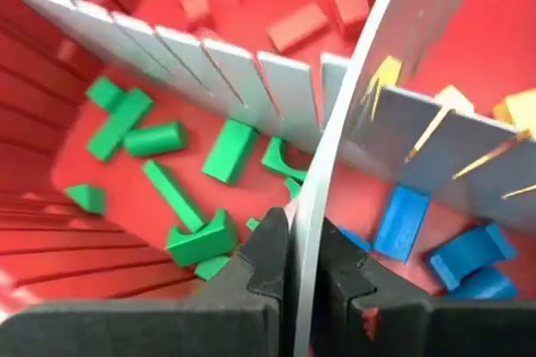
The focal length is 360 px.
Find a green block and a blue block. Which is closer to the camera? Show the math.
Green block: pixel (238, 136), depth ~ 24.5 cm
Blue block: pixel (401, 221), depth ~ 21.4 cm
Comparison: 21.4 < 24.5
Answer: blue block
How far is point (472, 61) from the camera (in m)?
0.24
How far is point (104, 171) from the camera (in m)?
0.28
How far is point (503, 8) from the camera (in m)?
0.25
